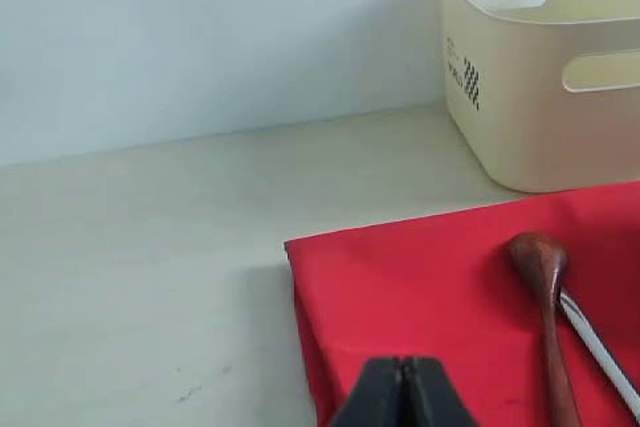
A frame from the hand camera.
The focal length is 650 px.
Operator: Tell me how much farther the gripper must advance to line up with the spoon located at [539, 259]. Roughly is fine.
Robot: 29 centimetres
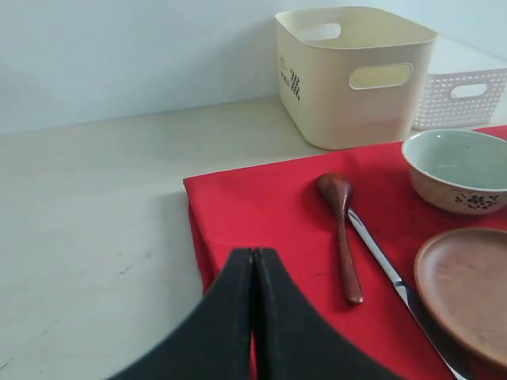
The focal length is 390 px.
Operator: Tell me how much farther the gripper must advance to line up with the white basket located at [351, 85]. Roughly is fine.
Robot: 38 centimetres
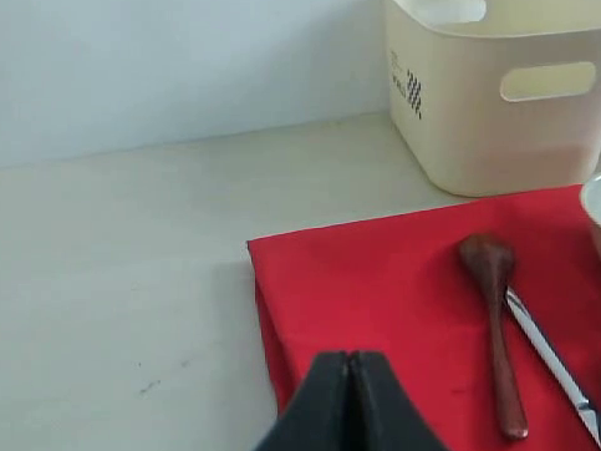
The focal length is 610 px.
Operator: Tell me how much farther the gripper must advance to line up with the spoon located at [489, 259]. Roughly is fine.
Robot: 29 centimetres
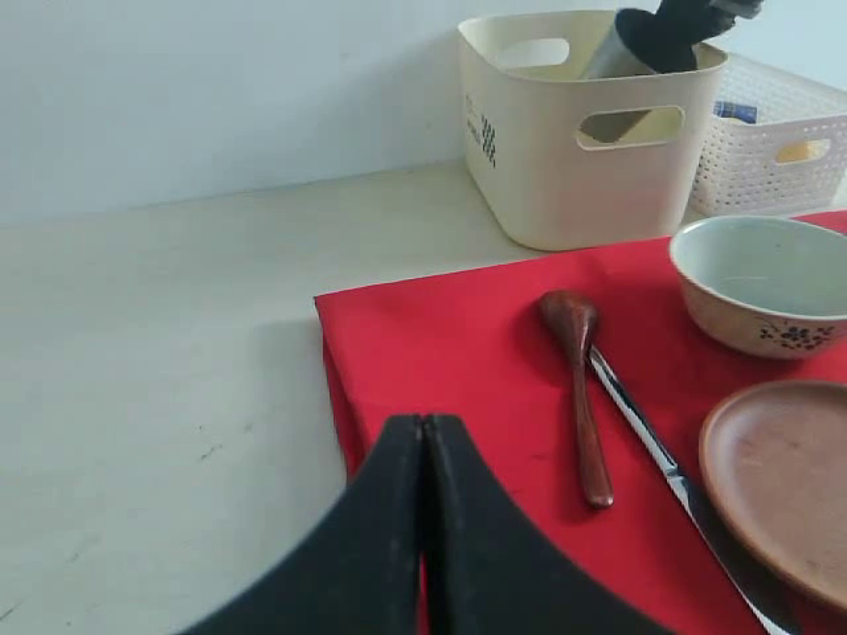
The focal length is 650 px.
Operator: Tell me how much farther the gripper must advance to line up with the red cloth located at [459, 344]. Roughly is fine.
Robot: 29 centimetres
